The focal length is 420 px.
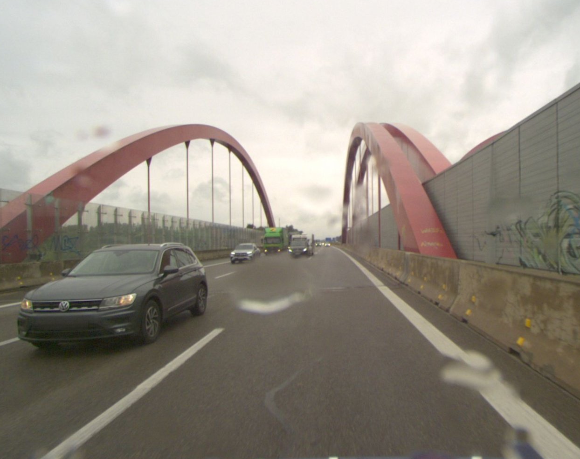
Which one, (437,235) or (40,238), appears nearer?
(437,235)

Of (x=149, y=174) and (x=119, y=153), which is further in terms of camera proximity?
(x=149, y=174)

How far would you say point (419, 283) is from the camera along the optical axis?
453 inches

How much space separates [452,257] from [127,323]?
12788 millimetres

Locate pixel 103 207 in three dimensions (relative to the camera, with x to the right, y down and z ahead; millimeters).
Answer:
(-11044, -1236, 26992)

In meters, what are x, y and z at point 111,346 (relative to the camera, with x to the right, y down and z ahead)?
(-2.55, 1.70, 6.40)

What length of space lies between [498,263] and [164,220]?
1142 inches

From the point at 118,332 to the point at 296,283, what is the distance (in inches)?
433

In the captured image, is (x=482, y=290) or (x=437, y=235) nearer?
(x=482, y=290)

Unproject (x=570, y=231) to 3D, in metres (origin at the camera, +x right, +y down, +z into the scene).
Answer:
(6.20, 0.06, 8.74)

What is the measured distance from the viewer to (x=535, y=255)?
10275 mm

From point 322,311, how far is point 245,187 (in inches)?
2673

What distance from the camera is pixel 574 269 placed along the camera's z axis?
8.50 metres

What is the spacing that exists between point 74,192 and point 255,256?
1438 centimetres

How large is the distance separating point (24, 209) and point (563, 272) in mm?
22660

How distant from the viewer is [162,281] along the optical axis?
7.74 metres

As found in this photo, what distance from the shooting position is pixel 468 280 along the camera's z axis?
281 inches

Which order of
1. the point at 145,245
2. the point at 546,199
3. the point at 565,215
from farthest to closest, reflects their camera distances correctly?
the point at 145,245
the point at 546,199
the point at 565,215

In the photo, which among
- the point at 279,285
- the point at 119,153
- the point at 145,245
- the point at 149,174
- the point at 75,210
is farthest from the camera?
the point at 149,174

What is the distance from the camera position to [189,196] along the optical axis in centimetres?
4686

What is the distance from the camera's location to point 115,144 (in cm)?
3218

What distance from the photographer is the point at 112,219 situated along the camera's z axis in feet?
91.6

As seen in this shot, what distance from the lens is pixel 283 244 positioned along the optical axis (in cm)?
5644
